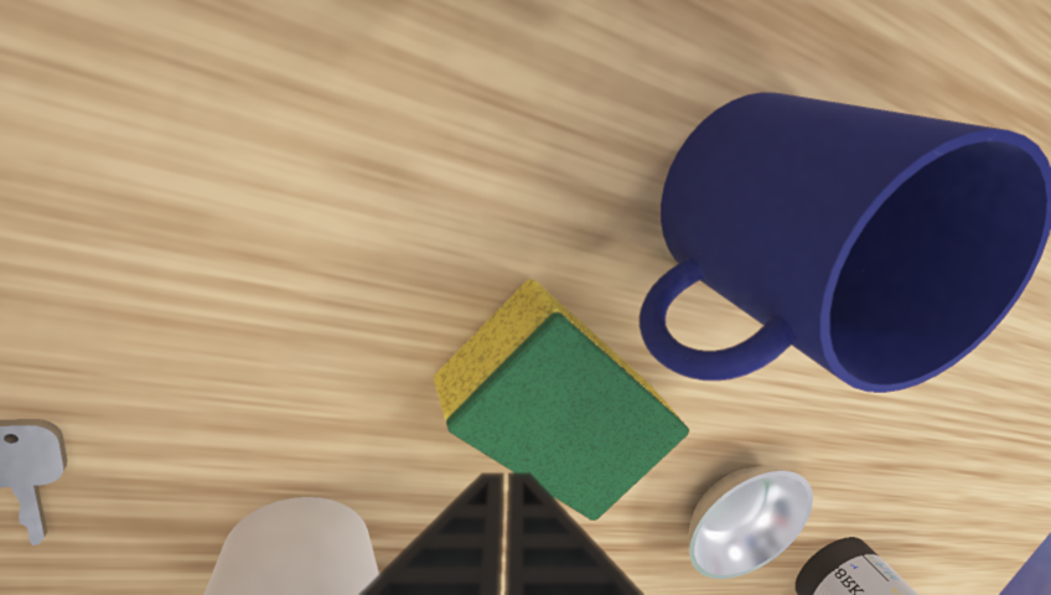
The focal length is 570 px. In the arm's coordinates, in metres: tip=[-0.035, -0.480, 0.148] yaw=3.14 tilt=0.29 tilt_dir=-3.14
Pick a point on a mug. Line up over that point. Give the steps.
Mug: pixel (801, 215)
Spot straight below the gripper: (424, 269)
Offset right in the picture ≈ 0.101 m
Offset up in the picture ≈ 0.034 m
Picture right, in the arm's axes = (cos(yaw), sin(yaw)) = (cos(3.14), sin(3.14)) = (-1.000, 0.002)
Picture up, in the arm's axes = (-sin(yaw), cos(yaw)) = (-0.002, -1.000)
Move = offset right × picture right + offset up × picture up = 0.101 × (-1.000, 0.002) + 0.034 × (-0.002, -1.000) = (-0.101, -0.034) m
Target = tip + move = (-0.035, -0.480) + (-0.101, -0.034) = (-0.136, -0.514) m
Distance to move = √((-0.101)² + (-0.034)²) = 0.107 m
Lined up to begin with (within 0.02 m)? 0.107 ≥ 0.02, so no
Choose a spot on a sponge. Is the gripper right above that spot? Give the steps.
Sponge: pixel (555, 403)
Spot straight below the gripper: (424, 269)
Offset right in the picture ≈ 0.040 m
Offset up in the picture ≈ -0.044 m
Picture right, in the arm's axes = (cos(yaw), sin(yaw)) = (cos(3.14), sin(3.14)) = (-1.000, 0.002)
Picture up, in the arm's axes = (-sin(yaw), cos(yaw)) = (-0.002, -1.000)
Move = offset right × picture right + offset up × picture up = 0.040 × (-1.000, 0.002) + (-0.044) × (-0.002, -1.000) = (-0.040, 0.044) m
Target = tip + move = (-0.035, -0.480) + (-0.040, 0.044) = (-0.075, -0.436) m
Distance to move = √((-0.040)² + 0.044²) = 0.059 m
Lined up (within 0.02 m)? 0.059 ≥ 0.02, so no
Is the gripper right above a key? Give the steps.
Key: pixel (31, 466)
Spot straight below the gripper: (424, 269)
Offset right in the picture ≈ -0.141 m
Offset up in the picture ≈ -0.055 m
Picture right, in the arm's axes = (cos(yaw), sin(yaw)) = (cos(3.14), sin(3.14)) = (-1.000, 0.002)
Picture up, in the arm's axes = (-sin(yaw), cos(yaw)) = (-0.002, -1.000)
Move = offset right × picture right + offset up × picture up = -0.141 × (-1.000, 0.002) + (-0.055) × (-0.002, -1.000) = (0.141, 0.055) m
Target = tip + move = (-0.035, -0.480) + (0.141, 0.055) = (0.106, -0.425) m
Distance to move = √(0.141² + 0.055²) = 0.151 m
Lined up (within 0.02 m)? 0.151 ≥ 0.02, so no
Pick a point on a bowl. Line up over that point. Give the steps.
Bowl: pixel (747, 521)
Spot straight below the gripper: (424, 269)
Offset right in the picture ≈ 0.176 m
Offset up in the picture ≈ -0.182 m
Picture right, in the arm's axes = (cos(yaw), sin(yaw)) = (cos(3.14), sin(3.14)) = (-1.000, 0.002)
Picture up, in the arm's axes = (-sin(yaw), cos(yaw)) = (-0.002, -1.000)
Move = offset right × picture right + offset up × picture up = 0.176 × (-1.000, 0.002) + (-0.182) × (-0.002, -1.000) = (-0.176, 0.182) m
Target = tip + move = (-0.035, -0.480) + (-0.176, 0.182) = (-0.211, -0.298) m
Distance to move = √((-0.176)² + 0.182²) = 0.253 m
Lined up to begin with (within 0.02 m)? 0.253 ≥ 0.02, so no
